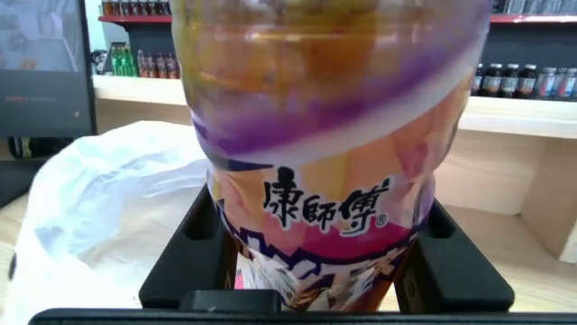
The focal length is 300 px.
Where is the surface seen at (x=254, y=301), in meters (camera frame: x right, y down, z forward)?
(-0.007, 0.029, 0.062)

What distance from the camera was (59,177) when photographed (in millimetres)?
272

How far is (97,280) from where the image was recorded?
10.87 inches

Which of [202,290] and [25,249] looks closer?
[202,290]

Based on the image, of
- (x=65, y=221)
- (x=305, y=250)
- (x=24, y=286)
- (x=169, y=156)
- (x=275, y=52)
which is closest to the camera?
(x=275, y=52)

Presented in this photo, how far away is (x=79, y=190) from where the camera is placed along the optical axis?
295mm

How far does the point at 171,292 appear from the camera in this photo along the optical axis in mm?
66

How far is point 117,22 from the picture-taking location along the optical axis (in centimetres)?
179.2

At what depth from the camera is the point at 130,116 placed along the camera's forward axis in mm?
533

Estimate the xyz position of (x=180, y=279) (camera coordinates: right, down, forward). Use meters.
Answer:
(-0.025, 0.028, 0.070)

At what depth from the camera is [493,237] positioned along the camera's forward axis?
1.347 feet

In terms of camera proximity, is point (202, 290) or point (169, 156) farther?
point (169, 156)

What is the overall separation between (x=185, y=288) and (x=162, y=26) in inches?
85.24

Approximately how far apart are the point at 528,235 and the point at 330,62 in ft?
1.679

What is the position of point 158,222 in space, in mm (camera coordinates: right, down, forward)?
(-182, 88, 417)

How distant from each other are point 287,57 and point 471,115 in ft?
1.222

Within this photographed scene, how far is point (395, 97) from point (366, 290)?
56 millimetres

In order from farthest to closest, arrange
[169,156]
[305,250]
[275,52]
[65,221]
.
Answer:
[169,156], [65,221], [305,250], [275,52]

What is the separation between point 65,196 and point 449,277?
0.323 meters

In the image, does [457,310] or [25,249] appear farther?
[25,249]

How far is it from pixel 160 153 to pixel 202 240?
30.4 cm

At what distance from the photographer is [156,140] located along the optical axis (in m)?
0.344

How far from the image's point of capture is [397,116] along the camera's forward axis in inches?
2.14
